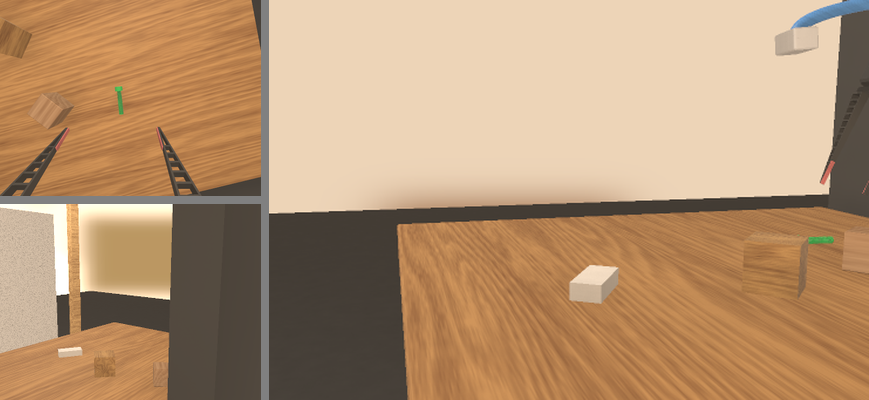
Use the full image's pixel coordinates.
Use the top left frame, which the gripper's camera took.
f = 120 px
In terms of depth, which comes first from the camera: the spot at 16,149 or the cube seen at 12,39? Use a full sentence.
Between the spot at 16,149 and the cube seen at 12,39, the one more in the foreground is the cube seen at 12,39.
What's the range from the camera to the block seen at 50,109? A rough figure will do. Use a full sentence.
The range from the camera to the block seen at 50,109 is 18cm.
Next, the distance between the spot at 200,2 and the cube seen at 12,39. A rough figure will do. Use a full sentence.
As the crow flies, the spot at 200,2 to the cube seen at 12,39 is 29cm.
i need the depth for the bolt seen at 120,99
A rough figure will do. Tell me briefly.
The bolt seen at 120,99 sits 20cm from the camera.
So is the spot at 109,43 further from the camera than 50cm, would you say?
no
